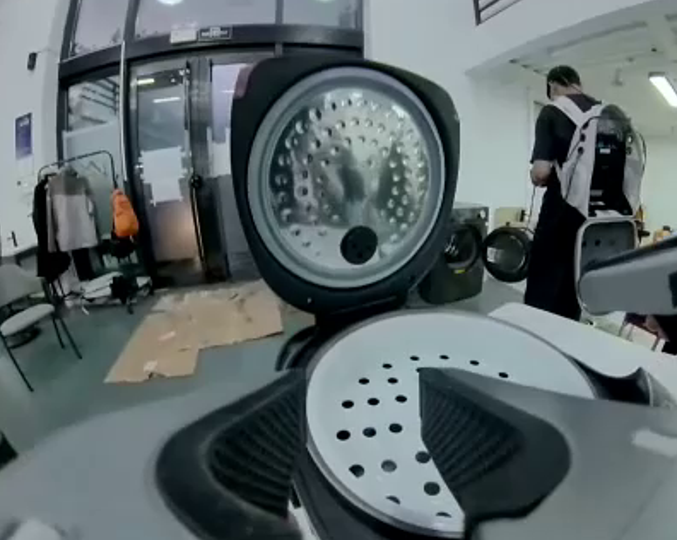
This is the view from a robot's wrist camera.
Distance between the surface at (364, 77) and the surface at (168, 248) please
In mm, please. 2999 mm.
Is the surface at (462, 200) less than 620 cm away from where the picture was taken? Yes.
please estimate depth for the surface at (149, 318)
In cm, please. 205 cm.
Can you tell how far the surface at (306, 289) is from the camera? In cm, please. 27 cm.
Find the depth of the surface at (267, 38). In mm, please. 1982 mm.
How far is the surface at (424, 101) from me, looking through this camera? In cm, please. 24 cm.
